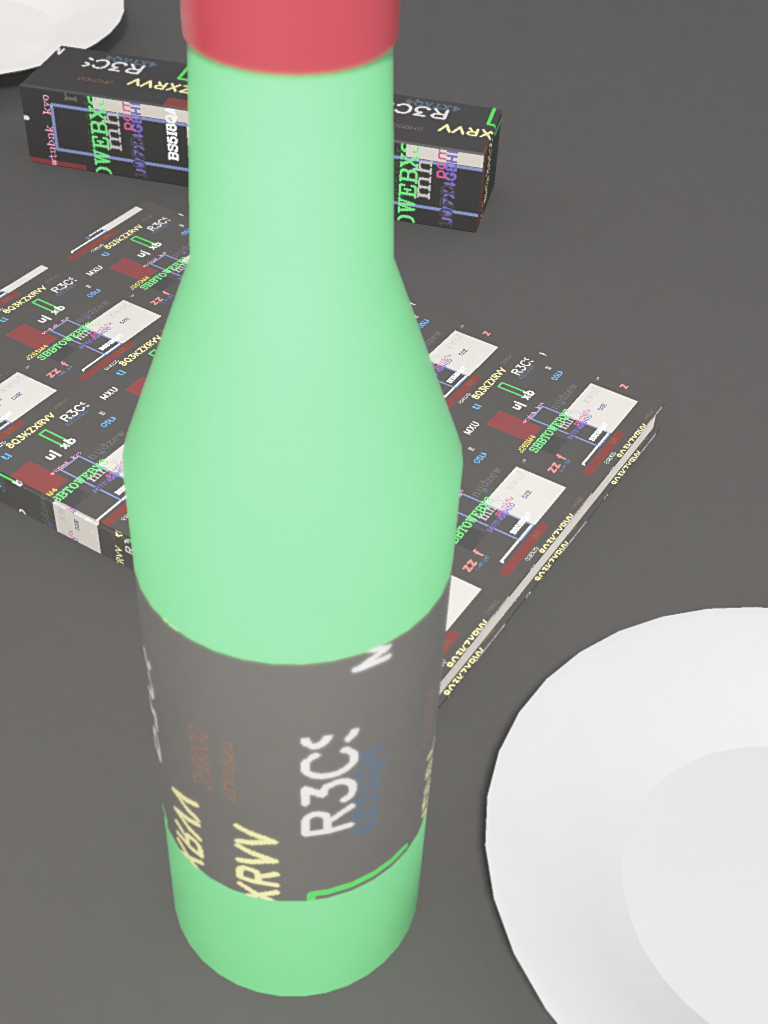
<question>Could you tell me how far apart the bottle @ (292, 508) and point (31, 8) really are?</question>
<answer>23 in.</answer>
<question>distance from camera to point (186, 231)?</question>
<answer>21 in.</answer>
<question>camera to point (407, 631) distance pls</question>
<answer>9 in.</answer>
<question>Please compute the straight-line distance between point (307, 354) and point (186, 231).</question>
<answer>14 in.</answer>
